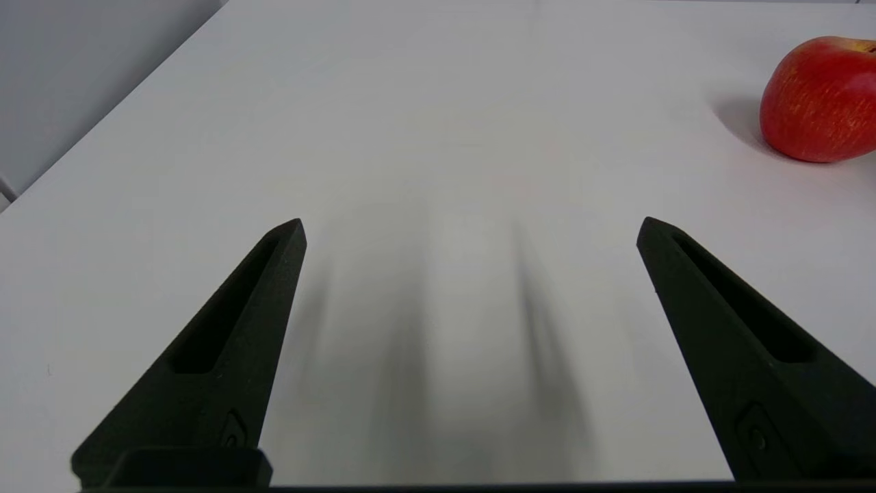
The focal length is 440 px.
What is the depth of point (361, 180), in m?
0.290
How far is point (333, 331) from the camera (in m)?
0.208
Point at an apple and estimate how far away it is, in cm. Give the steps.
Pixel: (818, 100)
Opposite edges: (817, 38), (817, 162)
Apparent size = 162 - 38 = 124 px
Real size ≈ 8.3 cm
Distance from the camera = focal length * real size / apparent size = 440 * 8.3 / 124 = 29.5 cm
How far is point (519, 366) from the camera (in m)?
0.196
